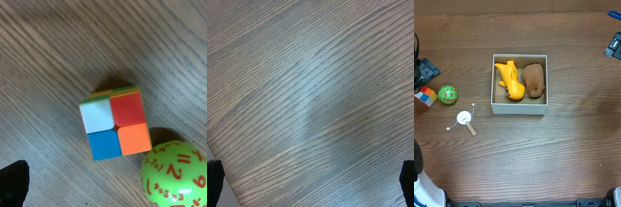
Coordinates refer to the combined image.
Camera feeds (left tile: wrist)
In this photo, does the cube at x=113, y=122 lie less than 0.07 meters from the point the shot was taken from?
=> No.
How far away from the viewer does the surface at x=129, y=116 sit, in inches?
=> 5.7 inches.
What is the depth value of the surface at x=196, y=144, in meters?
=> 0.195 meters.
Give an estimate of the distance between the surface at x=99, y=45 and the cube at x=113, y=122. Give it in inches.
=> 3.2 inches.
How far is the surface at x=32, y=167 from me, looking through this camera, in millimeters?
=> 221 millimeters.
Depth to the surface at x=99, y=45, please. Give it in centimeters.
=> 18.6 centimeters.
